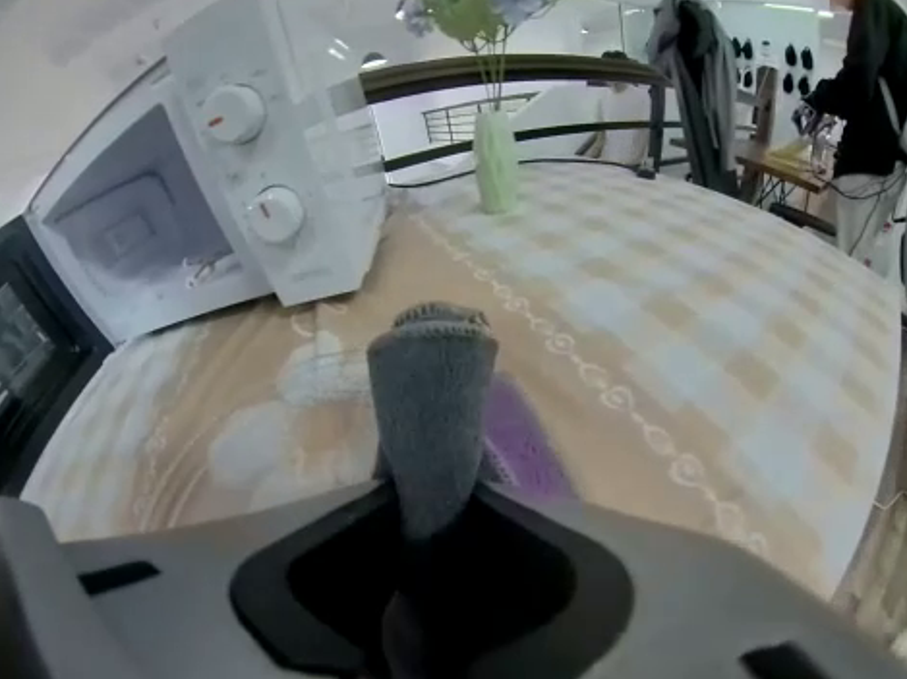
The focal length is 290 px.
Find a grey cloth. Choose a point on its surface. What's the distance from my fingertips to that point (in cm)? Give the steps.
Where the fingertips would meet: at (416, 473), depth ≈ 10.7 cm
Grey cloth: at (434, 364), depth ≈ 8.2 cm
Ahead = object depth − fingertip depth = 8.2 − 10.7 = -2.5 cm
Right of the fingertips ≈ 0.7 cm
Down from the fingertips ≈ -4.5 cm
Straight-line distance = √(ahead² + right² + down²) = √((-2.5)² + 0.7² + (-4.5)²) = 5.2 cm
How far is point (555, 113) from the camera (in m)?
2.055
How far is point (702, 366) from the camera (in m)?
0.134
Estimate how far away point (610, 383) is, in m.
0.144
